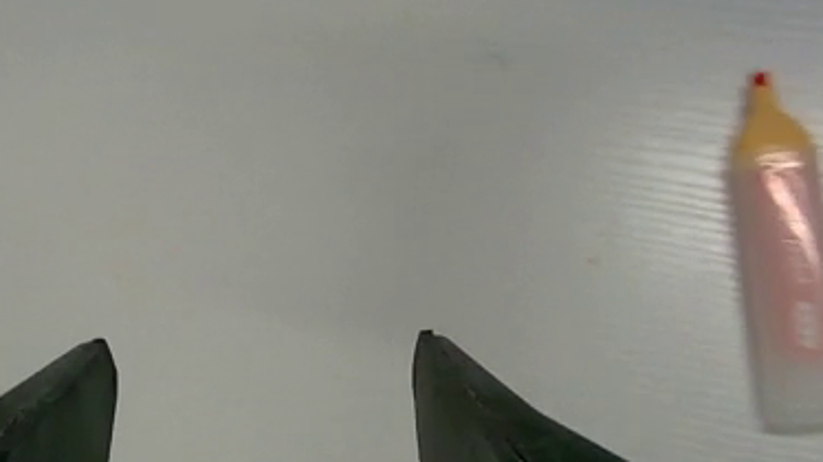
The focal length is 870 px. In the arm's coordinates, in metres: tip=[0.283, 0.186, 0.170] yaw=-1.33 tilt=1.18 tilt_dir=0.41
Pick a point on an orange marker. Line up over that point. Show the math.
Orange marker: at (799, 333)
Going straight down, the gripper lands at: (454, 419)
Offset right in the picture ~ 0.100 m
Offset up in the picture ~ 0.019 m
Picture right, in the arm's axes = (cos(yaw), sin(yaw)) = (cos(-1.33), sin(-1.33)) = (0.238, -0.971)
Picture up, in the arm's axes = (-sin(yaw), cos(yaw)) = (0.971, 0.238)
Move = offset right * picture right + offset up * picture up = 0.100 * (0.238, -0.971) + 0.019 * (0.971, 0.238) = (0.042, -0.093) m
Goal = tip + move = (0.283, 0.186) + (0.042, -0.093) = (0.325, 0.093) m
Length of the move = sqrt(0.042**2 + (-0.093)**2) = 0.102 m
Lined up before the move (within 0.02 m)? 0.102 >= 0.02, so no
